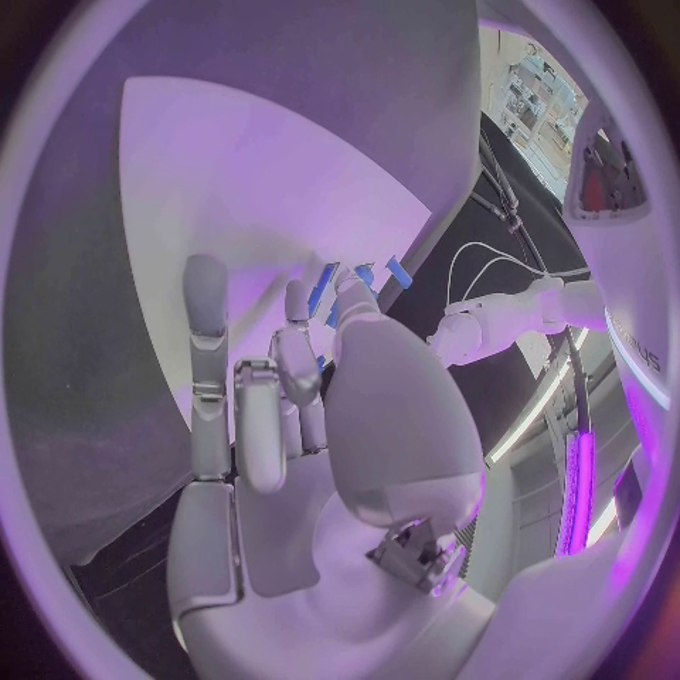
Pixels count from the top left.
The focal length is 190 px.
[request] Which is farther out, point (x=288, y=250) or point (x=463, y=279)?
[reply] Comparing point (x=463, y=279) and point (x=288, y=250), the more distant object is point (x=463, y=279).
[request] What is the distance between the camera and point (x=247, y=298)? No need to be exact.
[reply] In camera coordinates, point (x=247, y=298) has a depth of 4 in.
[request] please estimate depth for point (x=176, y=424)
No need to be exact.
[reply] From the look of it, point (x=176, y=424) is 5 in from the camera.
[request] Give me the range from the camera to point (x=452, y=190). No need to be exact.
[reply] From the viewpoint of this photo, point (x=452, y=190) is 12 in away.
[request] Depth ordering question: point (x=459, y=186) in front of point (x=327, y=143) relative to the camera? True or false?
[reply] false
[request] If I drew a straight line from point (x=288, y=250) to point (x=459, y=186), how long would it be? No need to be exact.
[reply] As the crow flies, point (x=288, y=250) to point (x=459, y=186) is 17 in.
